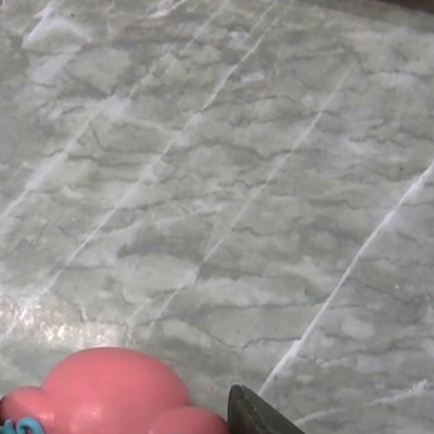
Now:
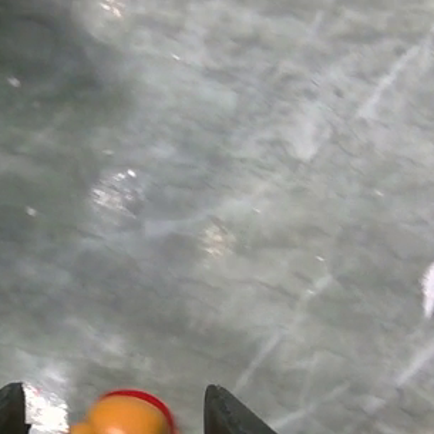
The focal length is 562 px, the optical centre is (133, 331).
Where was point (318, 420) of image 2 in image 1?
out of view
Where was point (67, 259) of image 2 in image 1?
out of view
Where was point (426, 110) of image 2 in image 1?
out of view
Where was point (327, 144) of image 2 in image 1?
out of view
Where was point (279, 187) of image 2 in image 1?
out of view
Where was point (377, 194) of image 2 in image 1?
out of view
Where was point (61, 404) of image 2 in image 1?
out of view
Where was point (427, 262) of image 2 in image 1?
out of view
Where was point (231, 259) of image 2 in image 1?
out of view
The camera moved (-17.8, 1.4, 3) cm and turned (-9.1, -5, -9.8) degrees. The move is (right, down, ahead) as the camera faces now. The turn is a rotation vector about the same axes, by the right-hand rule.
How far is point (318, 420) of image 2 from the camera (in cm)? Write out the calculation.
Same point in image 1: out of view, so can't triangulate
Estimated depth ~ 16.7 cm
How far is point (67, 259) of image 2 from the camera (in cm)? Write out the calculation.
Same point in image 1: out of view, so can't triangulate
Estimated depth ~ 18.1 cm
